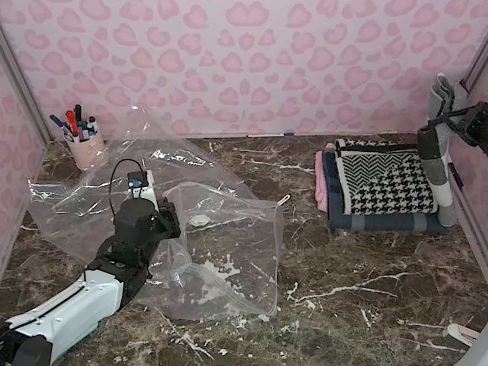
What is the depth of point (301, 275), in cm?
95.4
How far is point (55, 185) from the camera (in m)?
1.07
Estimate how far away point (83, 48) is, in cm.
105.2
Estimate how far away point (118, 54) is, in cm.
106.6
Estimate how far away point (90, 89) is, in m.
1.15
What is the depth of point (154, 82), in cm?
113.0
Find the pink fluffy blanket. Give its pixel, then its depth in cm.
(320, 190), 107.1 cm
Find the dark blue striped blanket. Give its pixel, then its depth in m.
(336, 204), 1.023 m
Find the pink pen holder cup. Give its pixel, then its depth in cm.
(92, 154), 110.2 cm
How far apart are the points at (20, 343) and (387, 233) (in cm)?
84.1
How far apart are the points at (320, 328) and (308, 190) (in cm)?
36.5
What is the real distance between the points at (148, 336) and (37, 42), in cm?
75.3
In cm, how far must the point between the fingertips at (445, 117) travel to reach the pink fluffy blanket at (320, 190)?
33.5
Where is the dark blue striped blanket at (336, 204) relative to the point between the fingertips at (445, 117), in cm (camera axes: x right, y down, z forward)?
-19.2, 19.6, 14.4
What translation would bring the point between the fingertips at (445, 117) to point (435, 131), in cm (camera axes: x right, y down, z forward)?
-4.7, 3.6, -5.2
